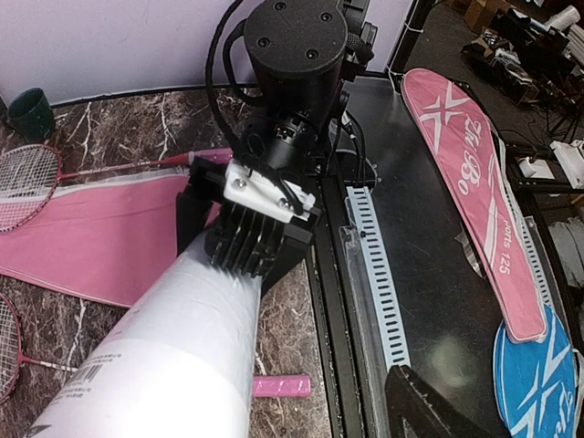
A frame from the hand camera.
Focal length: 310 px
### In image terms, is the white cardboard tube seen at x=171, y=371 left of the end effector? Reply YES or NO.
YES

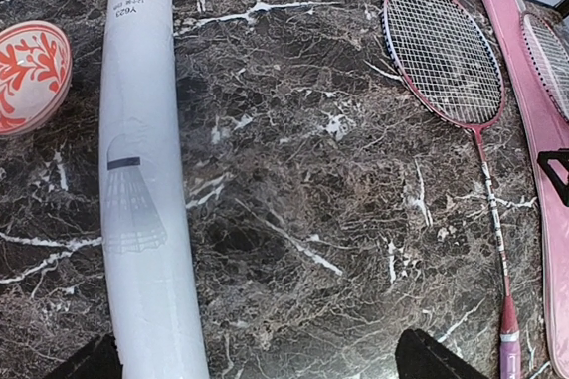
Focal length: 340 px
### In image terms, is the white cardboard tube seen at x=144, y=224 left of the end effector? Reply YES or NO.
YES

